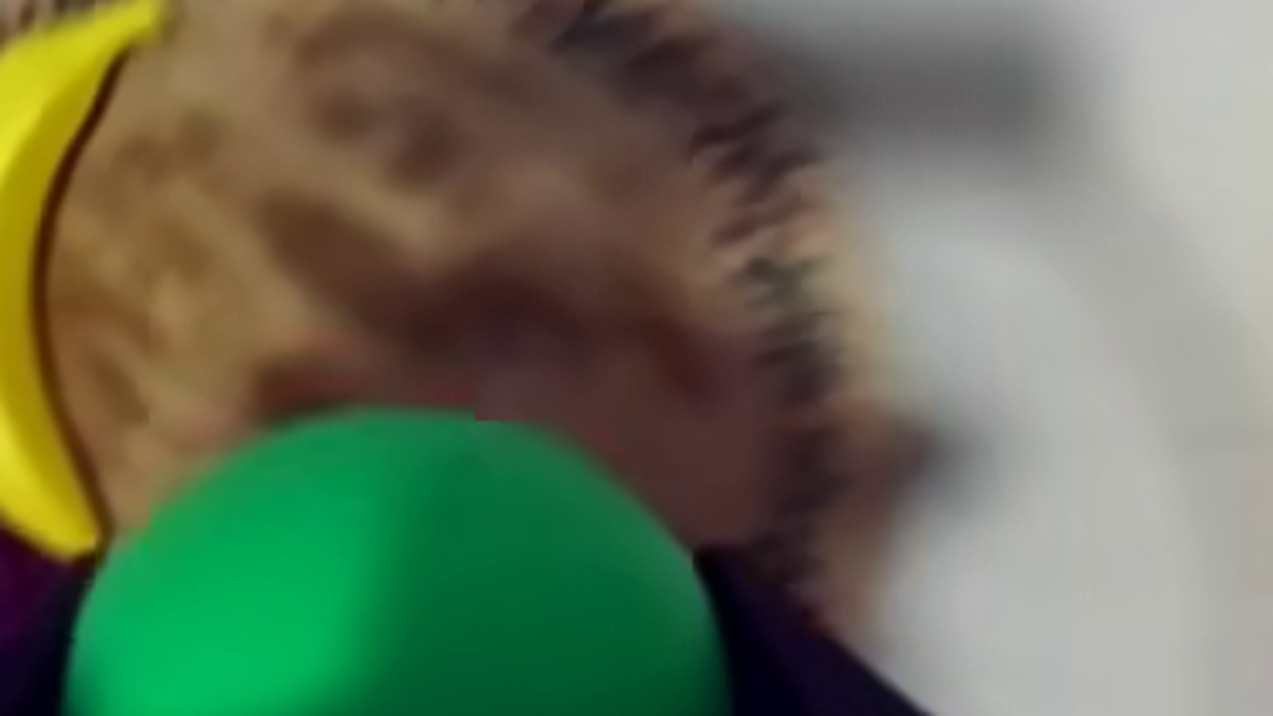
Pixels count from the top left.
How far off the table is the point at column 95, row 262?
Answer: It's 0 millimeters up.
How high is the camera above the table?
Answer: It's 312 millimeters up.
